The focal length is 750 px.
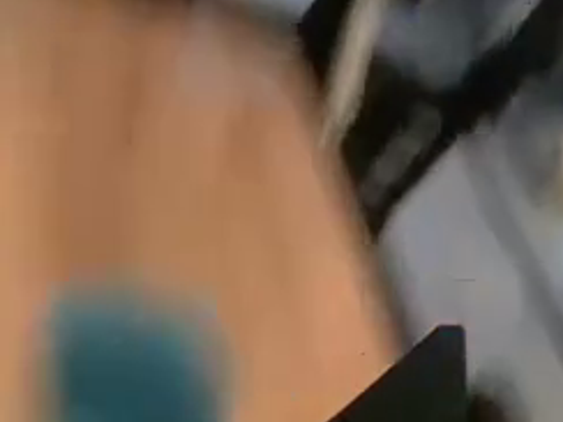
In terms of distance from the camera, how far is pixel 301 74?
2.532 feet

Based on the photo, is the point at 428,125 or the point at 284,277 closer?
the point at 284,277

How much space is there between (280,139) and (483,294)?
5.205 ft

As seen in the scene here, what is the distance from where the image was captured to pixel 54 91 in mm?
555

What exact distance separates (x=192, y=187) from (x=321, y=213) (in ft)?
0.41

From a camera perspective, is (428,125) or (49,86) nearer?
(49,86)

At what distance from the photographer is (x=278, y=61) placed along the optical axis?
78.7 centimetres

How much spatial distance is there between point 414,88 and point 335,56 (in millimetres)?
213

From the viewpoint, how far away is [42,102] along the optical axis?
1.773ft

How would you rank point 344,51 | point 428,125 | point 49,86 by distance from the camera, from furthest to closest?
point 428,125, point 344,51, point 49,86

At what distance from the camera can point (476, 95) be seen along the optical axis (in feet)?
2.86

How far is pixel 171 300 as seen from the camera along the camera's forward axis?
0.48m

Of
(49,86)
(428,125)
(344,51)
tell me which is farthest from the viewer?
(428,125)

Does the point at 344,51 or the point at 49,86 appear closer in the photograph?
the point at 49,86

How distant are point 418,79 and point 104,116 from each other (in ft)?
1.51

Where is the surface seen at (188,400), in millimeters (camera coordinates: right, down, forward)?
(-36, 78, 321)

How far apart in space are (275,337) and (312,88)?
33.4 cm

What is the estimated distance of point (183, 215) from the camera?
543 mm

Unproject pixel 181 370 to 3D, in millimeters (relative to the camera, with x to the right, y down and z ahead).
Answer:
(-40, 67, 328)

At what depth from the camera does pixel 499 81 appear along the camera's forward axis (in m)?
0.85

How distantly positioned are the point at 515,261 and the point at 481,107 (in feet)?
5.14

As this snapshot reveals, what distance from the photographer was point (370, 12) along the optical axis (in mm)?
710

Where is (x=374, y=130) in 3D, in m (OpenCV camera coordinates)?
(0.111, -0.095, 0.877)
